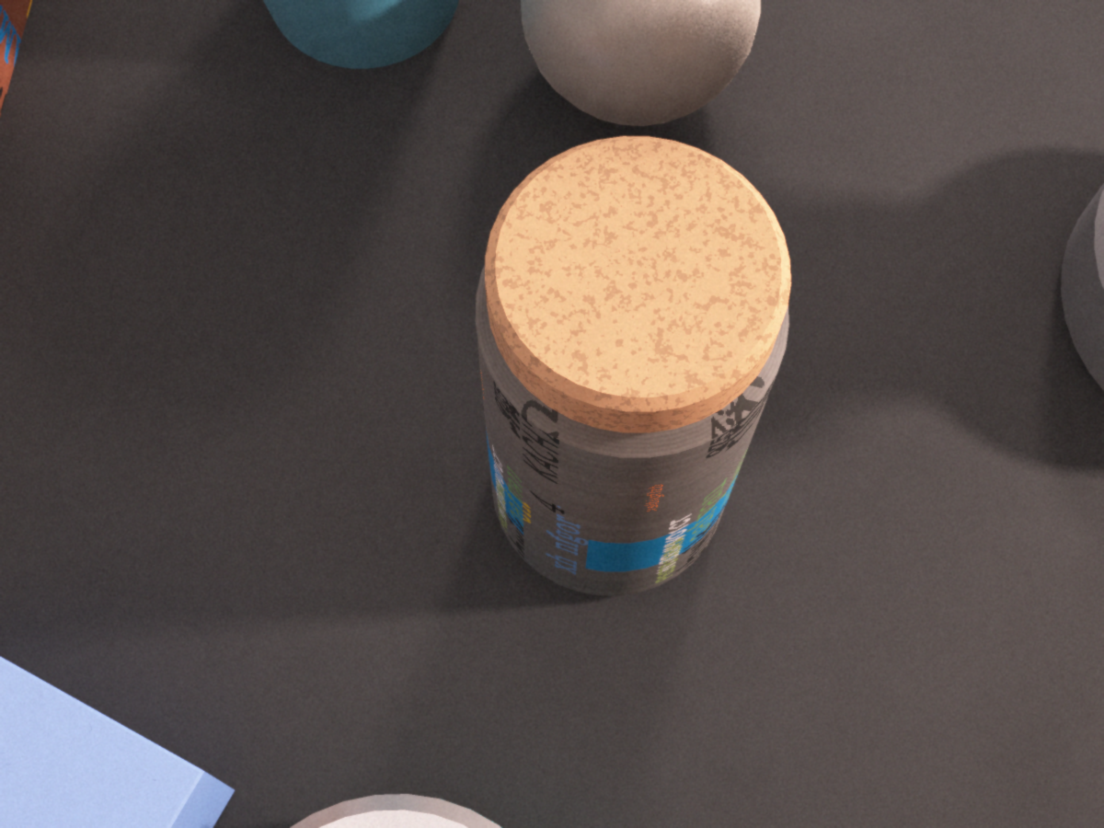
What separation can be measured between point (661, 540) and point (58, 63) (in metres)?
0.24

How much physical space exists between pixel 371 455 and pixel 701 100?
13.3cm

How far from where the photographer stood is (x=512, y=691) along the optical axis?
1.249 feet

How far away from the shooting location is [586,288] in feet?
0.90

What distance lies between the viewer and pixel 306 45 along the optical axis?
1.445 ft

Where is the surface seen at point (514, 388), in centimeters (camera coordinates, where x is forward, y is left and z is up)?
(28.5, 0.7, 0.5)

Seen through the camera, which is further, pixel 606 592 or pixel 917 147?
pixel 917 147

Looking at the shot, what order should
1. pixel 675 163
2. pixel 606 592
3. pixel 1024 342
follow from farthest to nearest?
pixel 1024 342
pixel 606 592
pixel 675 163

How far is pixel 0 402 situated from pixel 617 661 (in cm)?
18.2

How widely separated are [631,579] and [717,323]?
115 millimetres

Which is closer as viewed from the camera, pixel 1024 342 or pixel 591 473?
pixel 591 473

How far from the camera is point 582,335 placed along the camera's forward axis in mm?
269

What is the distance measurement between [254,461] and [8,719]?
0.10m

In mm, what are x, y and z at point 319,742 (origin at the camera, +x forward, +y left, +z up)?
(376, 59, -83)

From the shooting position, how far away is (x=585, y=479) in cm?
29.9

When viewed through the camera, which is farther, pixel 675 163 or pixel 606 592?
pixel 606 592

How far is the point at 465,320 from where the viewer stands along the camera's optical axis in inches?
16.44

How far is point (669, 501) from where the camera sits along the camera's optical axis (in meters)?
0.31

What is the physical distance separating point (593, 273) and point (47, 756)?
0.17 m

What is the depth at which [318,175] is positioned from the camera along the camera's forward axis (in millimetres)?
434

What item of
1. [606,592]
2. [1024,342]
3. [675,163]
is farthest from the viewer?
[1024,342]

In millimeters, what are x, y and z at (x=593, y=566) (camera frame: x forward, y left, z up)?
(358, -10, -37)

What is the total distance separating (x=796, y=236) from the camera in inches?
16.84
